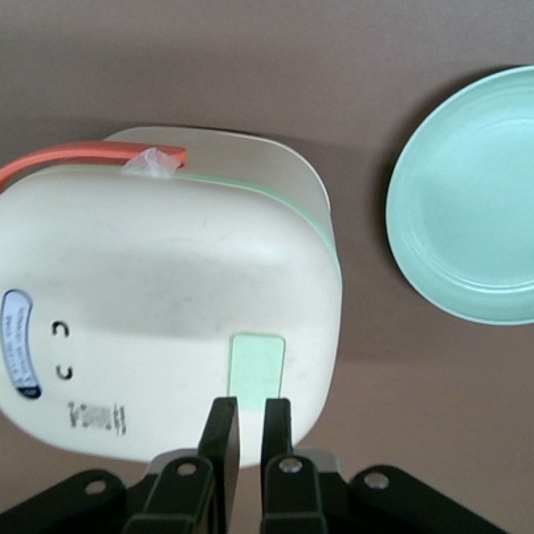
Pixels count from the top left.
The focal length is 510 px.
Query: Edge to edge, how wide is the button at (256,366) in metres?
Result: 0.025 m
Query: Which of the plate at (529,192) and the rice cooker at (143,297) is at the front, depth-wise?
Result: The rice cooker
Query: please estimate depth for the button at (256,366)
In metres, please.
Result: 0.243 m
